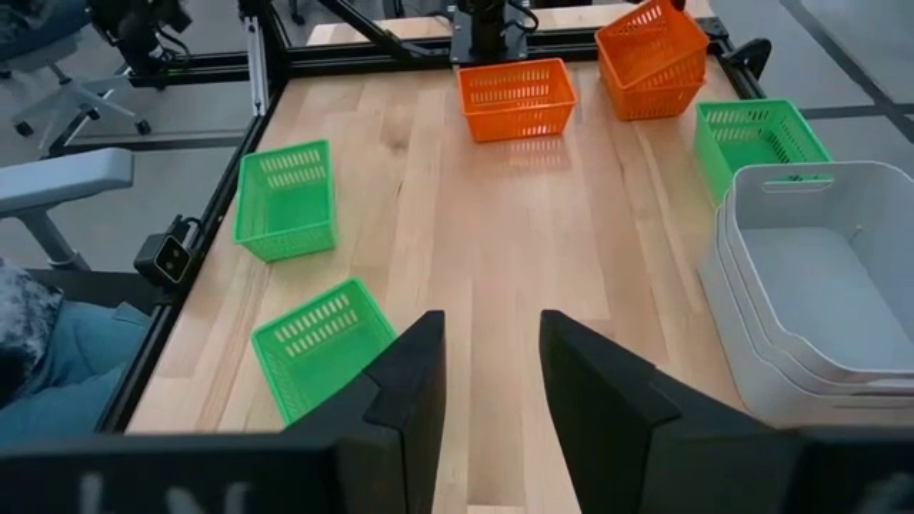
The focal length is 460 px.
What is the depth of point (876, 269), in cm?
40.6
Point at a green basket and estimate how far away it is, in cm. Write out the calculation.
Pixel: (283, 214)
Edges: (238, 204), (332, 198)
Apparent size = sqrt((332 - 238)^2 + (204 - 198)^2) = 94 px
Real size: about 11.6 cm
Depth = focal length * real size / apparent size = 460 * 11.6 / 94 = 56.8 cm
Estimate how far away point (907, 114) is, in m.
1.714
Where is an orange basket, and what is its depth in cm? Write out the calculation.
Pixel: (511, 116)
Edges: (462, 106), (574, 93)
Apparent size = sqrt((574 - 462)^2 + (106 - 93)^2) = 113 px
Real size: about 16.4 cm
Depth = focal length * real size / apparent size = 460 * 16.4 / 113 = 66.8 cm
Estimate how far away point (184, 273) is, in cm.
53.9
